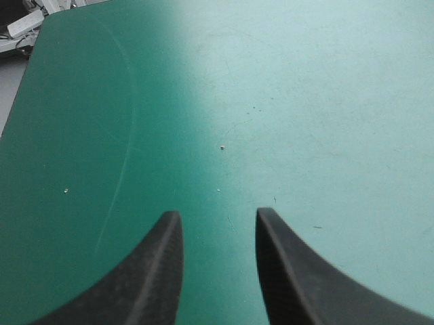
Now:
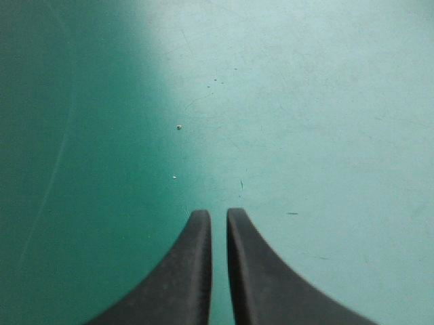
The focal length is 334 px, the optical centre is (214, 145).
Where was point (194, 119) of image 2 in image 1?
[236, 141]
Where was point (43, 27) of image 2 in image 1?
[107, 53]
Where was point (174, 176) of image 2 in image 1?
[218, 189]
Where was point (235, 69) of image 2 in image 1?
[272, 98]
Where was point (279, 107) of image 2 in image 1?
[309, 134]
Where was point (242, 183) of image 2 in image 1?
[275, 199]
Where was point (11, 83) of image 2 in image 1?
[81, 101]
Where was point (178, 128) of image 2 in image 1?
[222, 148]
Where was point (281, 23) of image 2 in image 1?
[314, 58]
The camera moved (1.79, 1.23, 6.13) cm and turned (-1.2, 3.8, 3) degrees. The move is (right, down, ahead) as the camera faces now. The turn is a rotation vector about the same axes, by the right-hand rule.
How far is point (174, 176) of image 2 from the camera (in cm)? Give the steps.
In image 1: (218, 189)
Lens distortion: small
With the camera's turn undone = (218, 189) rotated by (1.2, -3.8, -3) degrees = (198, 182)
Parallax in x = 198 - 174 = 24 px
Pixels from centre = 198 - 214 = -16 px
Depth = (focal length * move right - pixels from centre * move ahead) / parallax = (334 * 1.79 - (-16) * 6.13) / 24 = (597.86 - (-98.08)) / 24 = 695.94 / 24 = 29.0 cm
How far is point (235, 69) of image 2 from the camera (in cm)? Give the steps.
In image 1: (272, 98)
Lens distortion: small
With the camera's turn undone = (272, 98) rotated by (1.2, -3.8, -3) degrees = (247, 89)
Parallax in y = 89 - 69 = 20 px
Pixels from centre = 89 - 145 = -56 px
Depth = (focal length * move down - pixels from centre * move ahead) / parallax = (334 * 1.23 - (-56) * 6.13) / 20 = (410.82 - (-343.28)) / 20 = 754.1 / 20 = 37.7 cm
